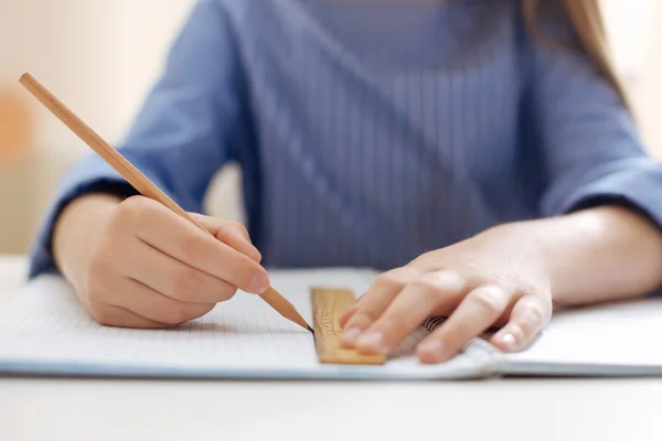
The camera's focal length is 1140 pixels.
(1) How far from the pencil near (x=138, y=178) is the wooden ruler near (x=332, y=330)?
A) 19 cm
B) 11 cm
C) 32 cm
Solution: B)
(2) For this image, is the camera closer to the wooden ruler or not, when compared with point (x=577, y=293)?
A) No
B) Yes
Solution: B)
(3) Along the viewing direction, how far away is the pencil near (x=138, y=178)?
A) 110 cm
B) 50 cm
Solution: B)
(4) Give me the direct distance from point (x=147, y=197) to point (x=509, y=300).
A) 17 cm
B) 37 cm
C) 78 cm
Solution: A)
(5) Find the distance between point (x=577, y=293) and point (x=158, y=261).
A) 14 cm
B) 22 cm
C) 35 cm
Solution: B)
